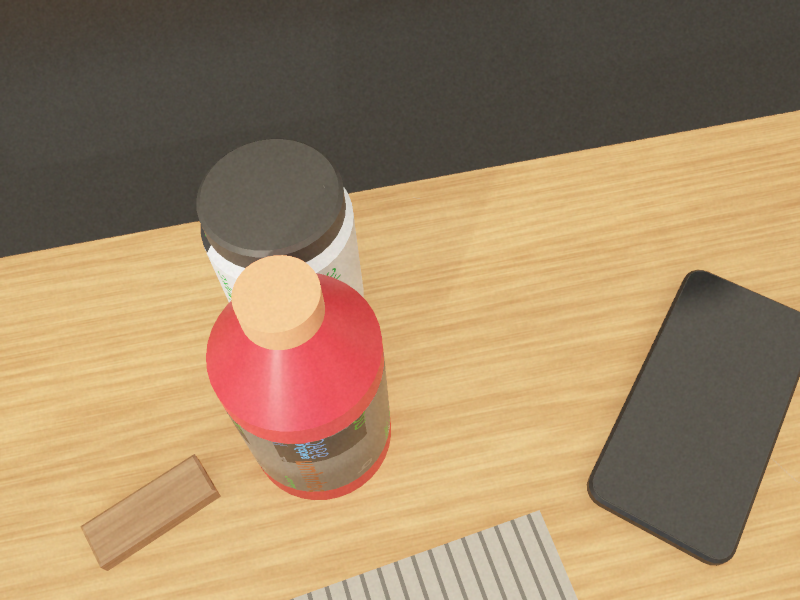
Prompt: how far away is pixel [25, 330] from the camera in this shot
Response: 40.7 cm

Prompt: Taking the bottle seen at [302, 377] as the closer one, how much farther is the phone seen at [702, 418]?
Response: 9.7 cm

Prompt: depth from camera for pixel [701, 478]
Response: 35.1 cm

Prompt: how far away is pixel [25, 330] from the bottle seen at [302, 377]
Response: 21.6 cm

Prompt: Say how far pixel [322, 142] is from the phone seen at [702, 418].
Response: 33.1 cm

